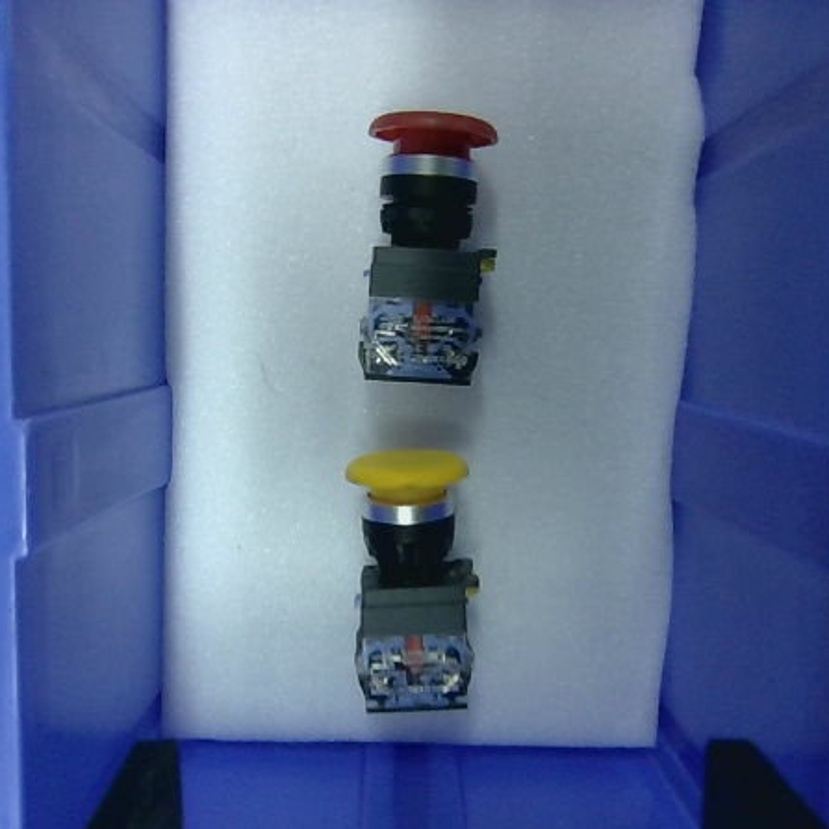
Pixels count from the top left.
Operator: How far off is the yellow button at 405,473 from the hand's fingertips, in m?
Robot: About 0.111 metres from the yellow button at 405,473.
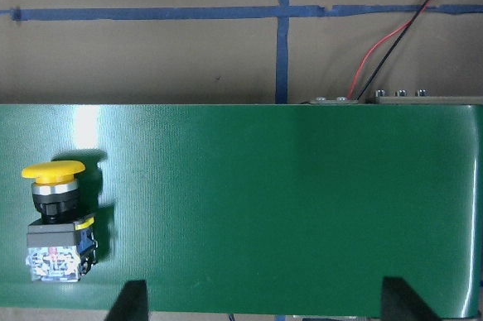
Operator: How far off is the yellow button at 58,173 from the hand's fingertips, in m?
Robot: About 0.169 metres from the yellow button at 58,173.
